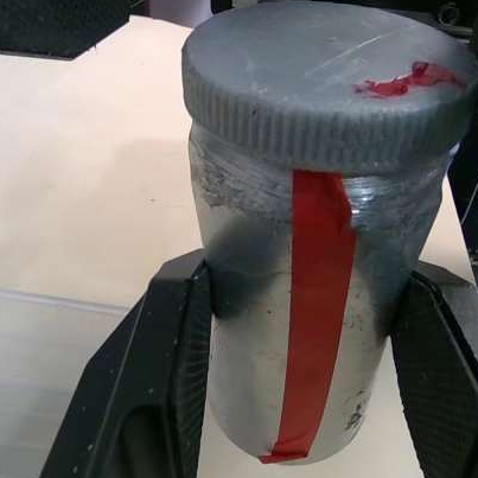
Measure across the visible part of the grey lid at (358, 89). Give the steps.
True size ≈ 4.1 cm
Endpoints: (183, 75), (475, 99)
Size in pixels = √((475 − 183)² + (99 − 75)²) = 293 px
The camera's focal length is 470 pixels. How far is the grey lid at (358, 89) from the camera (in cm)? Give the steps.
Distance = focal length × true size / size in pixels = 470 × 4.1 / 293 = 6.6 cm
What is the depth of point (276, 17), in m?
0.08
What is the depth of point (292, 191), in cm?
6.5
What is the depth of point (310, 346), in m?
0.08
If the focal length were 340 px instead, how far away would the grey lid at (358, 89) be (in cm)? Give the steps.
Distance = focal length × true size / size in pixels = 340 × 4.1 / 293 = 4.8 cm
